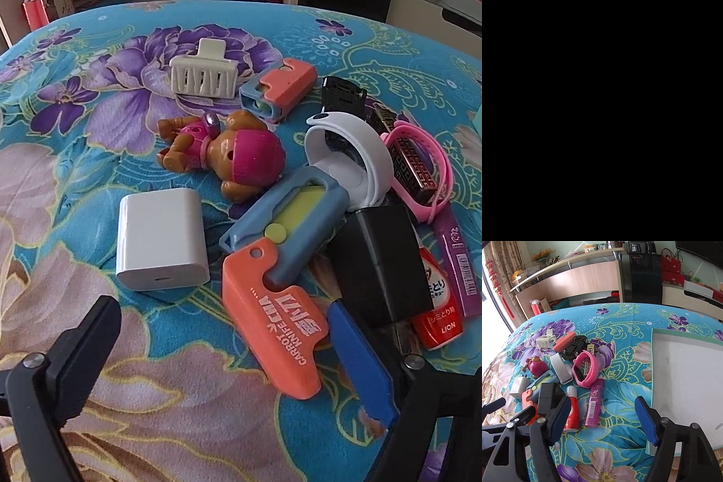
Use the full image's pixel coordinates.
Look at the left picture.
Prompt: Planning a pinch grasp: is the white charger at (162, 243) narrower than the 0.03 m finger gap?
Response: No

Prompt: Which is the more distant of the toy pup at (227, 156) and the black adapter at (382, 263)? Answer in a sentence.
Response: Seen from the camera, of the toy pup at (227, 156) and the black adapter at (382, 263) the further one is the toy pup.

Prompt: Find the depth of the orange carrot knife at (275, 321). Give it in m. No need to be exact. Answer in a sentence.
Response: The distance from the camera to the orange carrot knife at (275, 321) is 0.11 m.

